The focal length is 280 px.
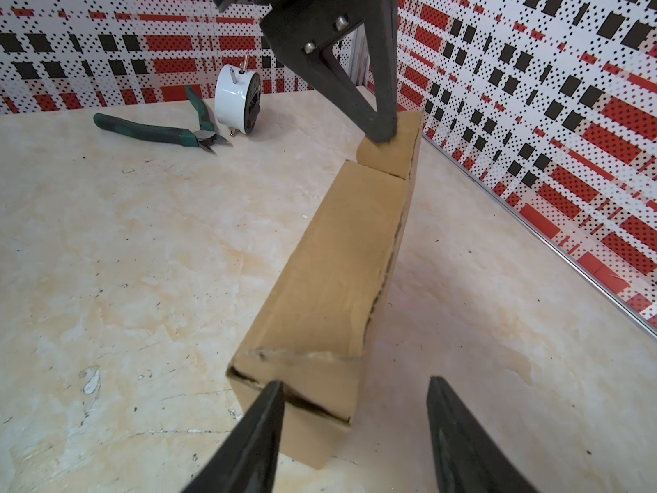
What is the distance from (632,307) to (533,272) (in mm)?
170

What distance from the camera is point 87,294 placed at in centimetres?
28.0

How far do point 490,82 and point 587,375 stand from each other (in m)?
0.43

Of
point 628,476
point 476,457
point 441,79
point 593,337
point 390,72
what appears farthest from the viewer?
point 441,79

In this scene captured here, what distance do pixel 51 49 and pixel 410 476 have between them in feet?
2.25

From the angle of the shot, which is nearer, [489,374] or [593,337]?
[489,374]

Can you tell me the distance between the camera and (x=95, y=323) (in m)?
0.26

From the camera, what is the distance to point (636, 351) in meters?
0.30

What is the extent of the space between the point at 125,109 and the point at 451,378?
59.1 cm

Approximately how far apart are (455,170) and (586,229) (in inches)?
8.70

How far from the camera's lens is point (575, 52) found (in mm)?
343

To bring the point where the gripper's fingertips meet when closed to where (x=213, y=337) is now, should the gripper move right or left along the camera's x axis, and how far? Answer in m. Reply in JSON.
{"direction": "left", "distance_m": 0.112}

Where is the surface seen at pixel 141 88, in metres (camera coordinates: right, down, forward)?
(-0.332, -0.266, 0.522)

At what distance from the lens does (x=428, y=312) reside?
0.31 metres

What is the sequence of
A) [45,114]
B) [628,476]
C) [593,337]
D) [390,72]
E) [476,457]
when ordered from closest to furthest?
[476,457] → [390,72] → [628,476] → [593,337] → [45,114]

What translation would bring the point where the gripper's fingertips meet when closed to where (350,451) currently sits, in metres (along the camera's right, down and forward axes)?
(0.011, 0.105, 0.128)

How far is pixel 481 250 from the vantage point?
14.72 inches

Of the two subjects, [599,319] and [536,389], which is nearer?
[536,389]

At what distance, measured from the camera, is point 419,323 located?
0.30 metres

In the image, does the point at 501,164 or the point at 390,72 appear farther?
the point at 501,164

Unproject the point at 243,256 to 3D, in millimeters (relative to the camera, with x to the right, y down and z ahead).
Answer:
(-95, 10, 324)

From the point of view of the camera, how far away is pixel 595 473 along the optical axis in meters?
0.23

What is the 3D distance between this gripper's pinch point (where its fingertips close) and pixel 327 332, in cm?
2.9

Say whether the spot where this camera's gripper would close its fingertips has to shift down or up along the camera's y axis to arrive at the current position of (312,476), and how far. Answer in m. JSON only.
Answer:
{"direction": "down", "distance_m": 0.113}

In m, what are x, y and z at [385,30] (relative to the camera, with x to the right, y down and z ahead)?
(0.029, -0.100, 0.132)

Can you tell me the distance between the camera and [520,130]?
1.428 ft

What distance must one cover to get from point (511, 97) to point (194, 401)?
0.57m
